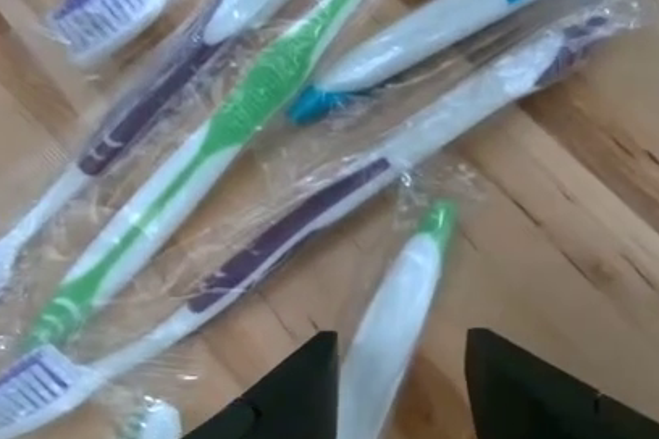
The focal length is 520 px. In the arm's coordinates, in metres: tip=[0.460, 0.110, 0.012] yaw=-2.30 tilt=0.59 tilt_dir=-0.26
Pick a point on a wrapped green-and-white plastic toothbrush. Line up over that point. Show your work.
Wrapped green-and-white plastic toothbrush: pixel (390, 331)
Spot straight below the gripper: (423, 345)
Offset right in the image ~ -0.007 m
Offset up in the image ~ 0.003 m
Image right, in the arm's axes = (cos(yaw), sin(yaw)) = (cos(-2.30), sin(-2.30)) = (-0.666, -0.746)
Image up, in the arm's axes = (-sin(yaw), cos(yaw)) = (0.746, -0.666)
Move = offset right * image right + offset up * image up = -0.007 * (-0.666, -0.746) + 0.003 * (0.746, -0.666) = (0.007, 0.003) m
Target = tip + move = (0.460, 0.110) + (0.007, 0.003) = (0.467, 0.113) m
Length of the move = sqrt(0.007**2 + 0.003**2) = 0.008 m
Lined up before moving (within 0.02 m)? 0.008 < 0.02, so yes
